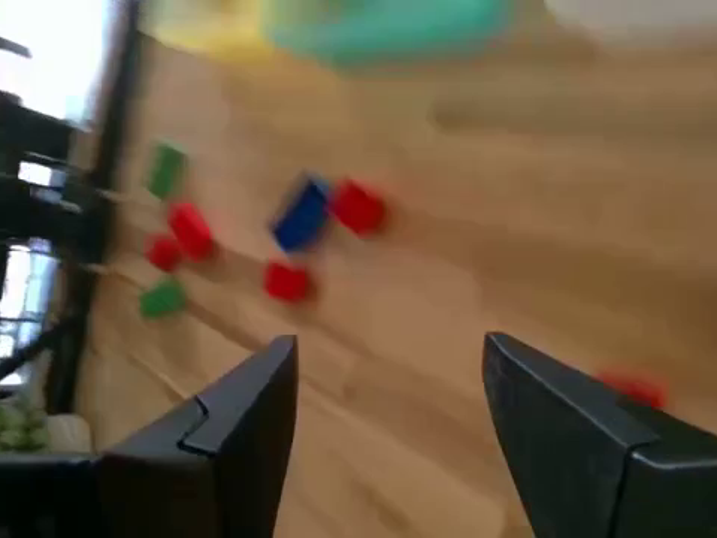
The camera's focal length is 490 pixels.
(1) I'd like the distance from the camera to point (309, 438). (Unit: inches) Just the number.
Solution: 15.9
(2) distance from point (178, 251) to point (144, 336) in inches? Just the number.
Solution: 4.9
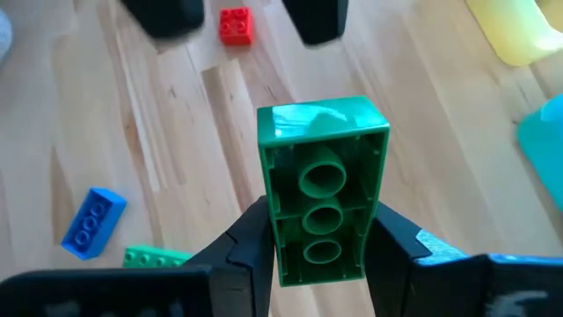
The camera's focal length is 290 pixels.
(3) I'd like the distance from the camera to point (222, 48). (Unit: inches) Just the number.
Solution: 12.6
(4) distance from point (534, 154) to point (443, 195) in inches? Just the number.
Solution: 3.3
